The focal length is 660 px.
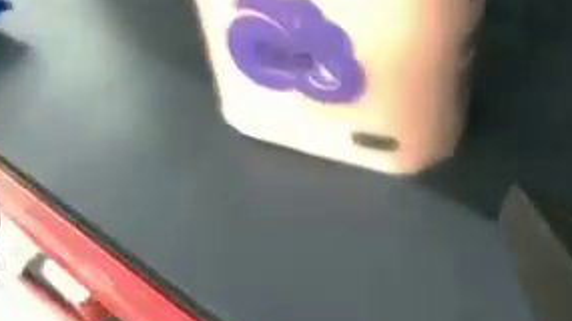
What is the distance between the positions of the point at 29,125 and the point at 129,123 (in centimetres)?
8.6

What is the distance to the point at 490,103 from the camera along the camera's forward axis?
42.8 centimetres

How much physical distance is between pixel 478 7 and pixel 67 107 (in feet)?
1.01

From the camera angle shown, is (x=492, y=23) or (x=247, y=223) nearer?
(x=247, y=223)

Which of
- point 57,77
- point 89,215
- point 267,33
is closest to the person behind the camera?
point 267,33

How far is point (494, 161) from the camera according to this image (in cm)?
39.9

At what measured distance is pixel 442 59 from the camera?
13.43 inches

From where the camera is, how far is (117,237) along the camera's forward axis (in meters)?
0.41

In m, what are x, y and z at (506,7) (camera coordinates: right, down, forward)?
(0.143, -0.100, 0.472)

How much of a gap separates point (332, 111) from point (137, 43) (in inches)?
8.96

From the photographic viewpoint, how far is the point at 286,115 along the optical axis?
0.40 metres

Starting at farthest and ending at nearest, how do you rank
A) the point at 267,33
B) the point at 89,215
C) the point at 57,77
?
the point at 57,77
the point at 89,215
the point at 267,33

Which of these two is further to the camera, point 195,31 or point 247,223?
point 195,31

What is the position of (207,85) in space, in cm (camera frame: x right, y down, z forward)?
(-5.8, -5.5, 48.9)

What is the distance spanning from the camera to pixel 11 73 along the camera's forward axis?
1.793 feet

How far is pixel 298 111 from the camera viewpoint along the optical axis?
0.40 metres

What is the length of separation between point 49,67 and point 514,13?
1.160ft

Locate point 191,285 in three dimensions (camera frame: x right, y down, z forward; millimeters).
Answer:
(-55, 73, 375)

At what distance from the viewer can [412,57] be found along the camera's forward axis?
0.34m

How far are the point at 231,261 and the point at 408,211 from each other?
0.342ft

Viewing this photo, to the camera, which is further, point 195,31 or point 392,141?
point 195,31

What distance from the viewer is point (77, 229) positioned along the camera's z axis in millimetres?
421

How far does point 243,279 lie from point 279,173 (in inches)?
3.09
